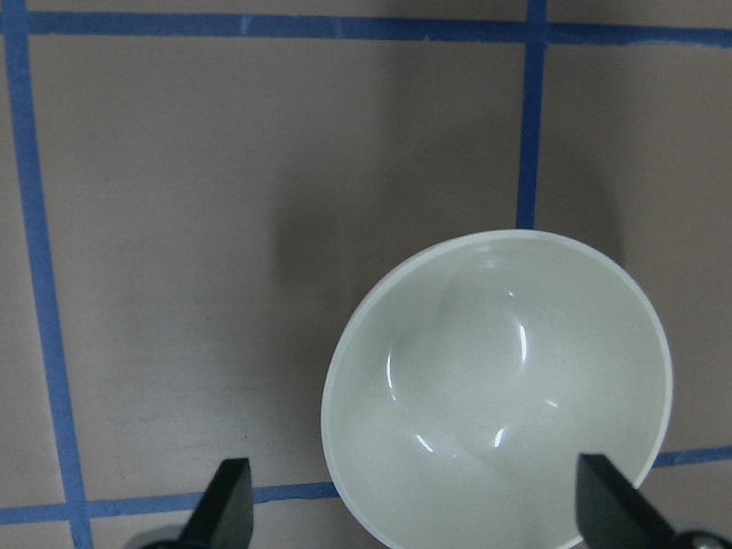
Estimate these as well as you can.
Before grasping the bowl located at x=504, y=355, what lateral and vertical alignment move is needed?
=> Right 60mm and up 1mm
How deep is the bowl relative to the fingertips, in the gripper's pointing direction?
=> 128mm
